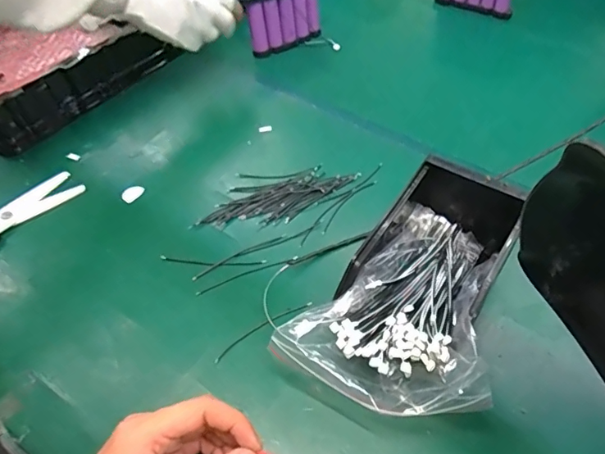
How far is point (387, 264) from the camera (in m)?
0.360
